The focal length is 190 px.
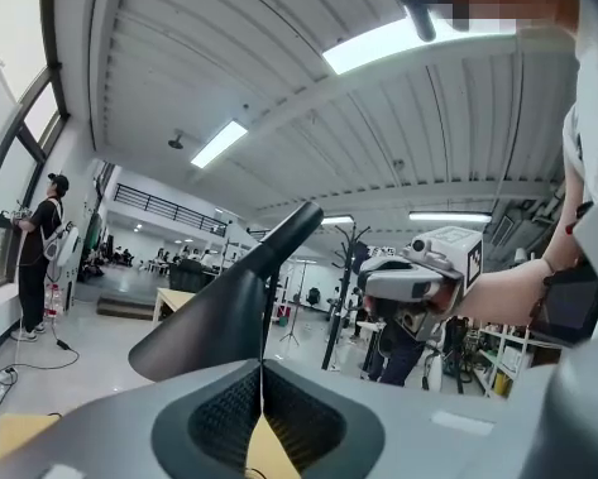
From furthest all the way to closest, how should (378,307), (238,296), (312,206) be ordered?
(312,206), (378,307), (238,296)

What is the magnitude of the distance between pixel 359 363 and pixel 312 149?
3608 millimetres

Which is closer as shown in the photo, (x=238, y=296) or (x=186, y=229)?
(x=238, y=296)

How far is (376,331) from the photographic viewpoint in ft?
8.97

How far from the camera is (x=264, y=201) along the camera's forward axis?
4.30 metres

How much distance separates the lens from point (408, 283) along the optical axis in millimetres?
200

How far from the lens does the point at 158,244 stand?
14.437ft

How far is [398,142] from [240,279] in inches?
99.09

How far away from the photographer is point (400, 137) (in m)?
1.99

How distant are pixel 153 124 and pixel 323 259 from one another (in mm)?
4547

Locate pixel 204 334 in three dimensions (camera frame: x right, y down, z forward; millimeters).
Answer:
(-84, 86, 145)

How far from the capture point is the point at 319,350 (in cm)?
339.9

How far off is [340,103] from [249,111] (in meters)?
0.97

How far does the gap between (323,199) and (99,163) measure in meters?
4.60

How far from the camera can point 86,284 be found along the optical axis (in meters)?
1.92

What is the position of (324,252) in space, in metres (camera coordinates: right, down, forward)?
(0.654, 0.320, 4.979)

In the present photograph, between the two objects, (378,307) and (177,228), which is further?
(177,228)

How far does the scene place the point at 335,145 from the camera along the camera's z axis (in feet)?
7.73

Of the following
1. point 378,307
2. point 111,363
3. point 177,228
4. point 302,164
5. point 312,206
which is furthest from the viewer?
point 177,228

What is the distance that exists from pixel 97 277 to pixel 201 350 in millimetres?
4706

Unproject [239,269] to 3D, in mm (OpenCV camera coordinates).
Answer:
(-69, 35, 213)

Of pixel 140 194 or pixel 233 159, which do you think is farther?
pixel 140 194

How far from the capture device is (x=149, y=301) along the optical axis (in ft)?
8.38
